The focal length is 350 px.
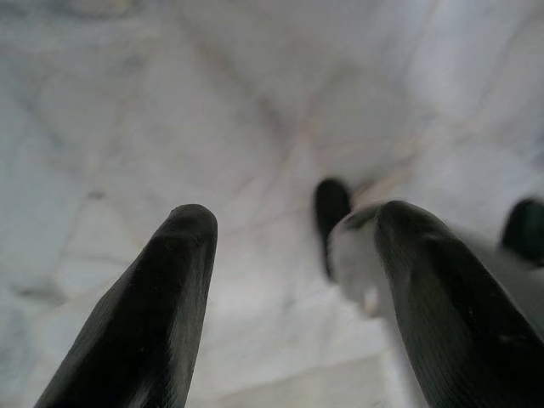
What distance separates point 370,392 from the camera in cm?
67.6

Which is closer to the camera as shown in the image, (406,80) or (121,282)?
(121,282)

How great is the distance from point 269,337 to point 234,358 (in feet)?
0.273

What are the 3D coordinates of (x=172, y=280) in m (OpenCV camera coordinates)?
(-0.020, 0.014, 0.064)

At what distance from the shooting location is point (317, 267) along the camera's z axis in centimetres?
65.1

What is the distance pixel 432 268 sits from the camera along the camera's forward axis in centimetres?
7.0

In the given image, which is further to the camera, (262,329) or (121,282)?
(262,329)

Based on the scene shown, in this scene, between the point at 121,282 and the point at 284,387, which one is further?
the point at 284,387

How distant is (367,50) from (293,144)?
0.674 feet

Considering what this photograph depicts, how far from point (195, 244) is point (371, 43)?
621 mm

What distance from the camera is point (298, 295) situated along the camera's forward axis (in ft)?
2.167

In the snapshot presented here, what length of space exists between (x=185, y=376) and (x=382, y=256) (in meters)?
0.062

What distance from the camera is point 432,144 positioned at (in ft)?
1.999

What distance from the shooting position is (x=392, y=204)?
0.103 m

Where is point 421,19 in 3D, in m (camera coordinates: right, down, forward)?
(0.247, -0.318, 0.587)

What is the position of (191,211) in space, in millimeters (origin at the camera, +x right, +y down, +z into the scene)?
(-23, 2, 94)

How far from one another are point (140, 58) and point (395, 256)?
26.29 inches

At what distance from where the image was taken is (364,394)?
67.8cm

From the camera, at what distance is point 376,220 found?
0.107 metres

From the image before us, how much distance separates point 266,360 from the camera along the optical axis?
0.682 meters

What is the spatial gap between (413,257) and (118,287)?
0.062 m
